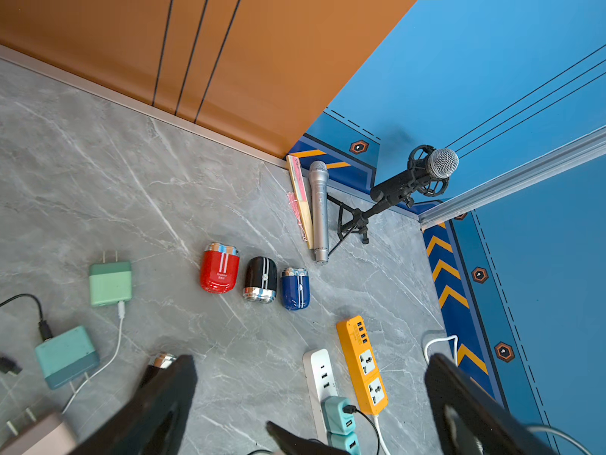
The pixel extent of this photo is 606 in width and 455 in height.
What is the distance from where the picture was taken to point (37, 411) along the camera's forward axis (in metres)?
0.272

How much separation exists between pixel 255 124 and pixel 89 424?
0.485m

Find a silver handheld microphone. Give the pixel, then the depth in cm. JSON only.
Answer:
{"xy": [318, 208], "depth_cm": 55.9}

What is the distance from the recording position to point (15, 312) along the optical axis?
0.287 metres

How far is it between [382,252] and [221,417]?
19.77 inches

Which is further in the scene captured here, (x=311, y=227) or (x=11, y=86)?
(x=311, y=227)

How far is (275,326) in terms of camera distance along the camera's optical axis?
445 millimetres

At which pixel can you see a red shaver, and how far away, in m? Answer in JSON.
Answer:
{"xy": [219, 268], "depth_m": 0.391}

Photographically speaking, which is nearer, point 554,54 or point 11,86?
point 11,86

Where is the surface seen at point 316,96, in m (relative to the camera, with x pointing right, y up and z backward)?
(0.025, 0.228, -0.468)

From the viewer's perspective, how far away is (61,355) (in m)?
0.275

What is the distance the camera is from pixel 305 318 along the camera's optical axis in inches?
19.02

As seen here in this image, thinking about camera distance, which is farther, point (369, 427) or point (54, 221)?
point (369, 427)

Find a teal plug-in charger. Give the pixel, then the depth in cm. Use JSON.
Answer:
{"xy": [337, 416], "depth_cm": 38.2}

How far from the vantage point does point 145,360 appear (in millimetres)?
333

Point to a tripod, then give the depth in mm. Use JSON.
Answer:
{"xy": [422, 177], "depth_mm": 478}

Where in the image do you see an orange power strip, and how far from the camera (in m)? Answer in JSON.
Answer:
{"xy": [363, 366], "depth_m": 0.483}

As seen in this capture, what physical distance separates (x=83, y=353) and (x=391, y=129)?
1.991ft

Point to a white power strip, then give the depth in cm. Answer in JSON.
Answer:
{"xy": [322, 378], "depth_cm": 43.2}

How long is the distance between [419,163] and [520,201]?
0.457 metres

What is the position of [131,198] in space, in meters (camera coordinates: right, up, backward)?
(-0.253, 0.040, -0.388)

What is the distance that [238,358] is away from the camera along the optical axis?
39.4 cm

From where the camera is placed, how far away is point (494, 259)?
2.381 ft
